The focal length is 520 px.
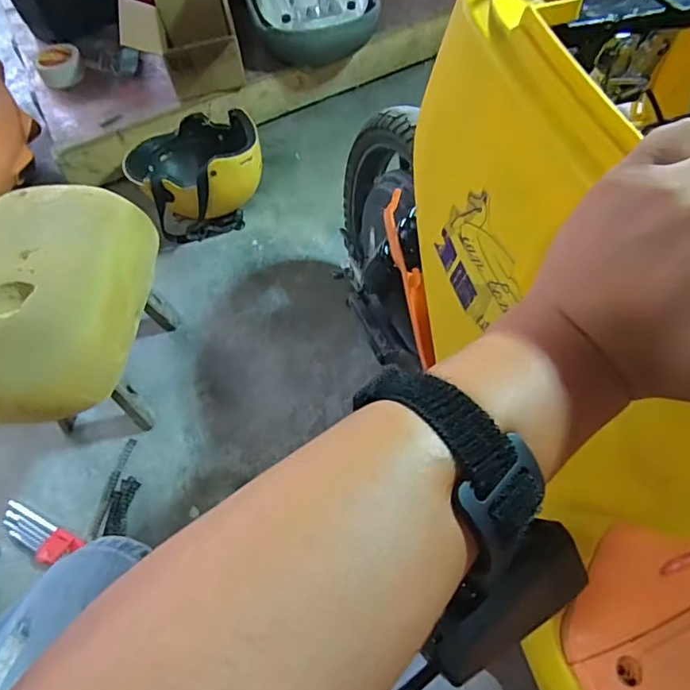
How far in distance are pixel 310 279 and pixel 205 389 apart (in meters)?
0.279

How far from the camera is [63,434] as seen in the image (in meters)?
0.826

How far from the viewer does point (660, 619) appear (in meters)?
0.437

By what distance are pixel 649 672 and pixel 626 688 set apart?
2.3 cm

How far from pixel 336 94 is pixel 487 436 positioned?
1251 mm

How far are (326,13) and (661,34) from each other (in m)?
0.908

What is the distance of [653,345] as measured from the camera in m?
0.204

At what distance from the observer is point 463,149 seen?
0.336 meters

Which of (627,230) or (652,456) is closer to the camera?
(627,230)

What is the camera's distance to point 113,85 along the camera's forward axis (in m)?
1.117

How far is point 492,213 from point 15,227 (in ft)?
2.104

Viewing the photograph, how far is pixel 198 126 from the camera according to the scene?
103.9 centimetres

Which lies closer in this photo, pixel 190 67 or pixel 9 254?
pixel 9 254

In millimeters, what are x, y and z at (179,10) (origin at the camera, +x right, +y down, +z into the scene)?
(-359, -724, 1098)

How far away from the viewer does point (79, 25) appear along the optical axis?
1191 mm

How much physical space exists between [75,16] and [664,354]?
143.9 cm

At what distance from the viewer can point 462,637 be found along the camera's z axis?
19.3cm

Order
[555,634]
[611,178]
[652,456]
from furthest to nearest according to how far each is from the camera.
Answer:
[555,634] → [652,456] → [611,178]

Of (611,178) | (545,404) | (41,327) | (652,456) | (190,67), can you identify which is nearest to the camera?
(545,404)

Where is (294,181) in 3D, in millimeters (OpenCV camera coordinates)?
(-108, -355, 1119)

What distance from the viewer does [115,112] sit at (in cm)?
107.7

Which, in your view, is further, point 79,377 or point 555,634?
point 79,377

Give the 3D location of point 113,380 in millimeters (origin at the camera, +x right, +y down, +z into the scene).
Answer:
(-301, 46, 681)
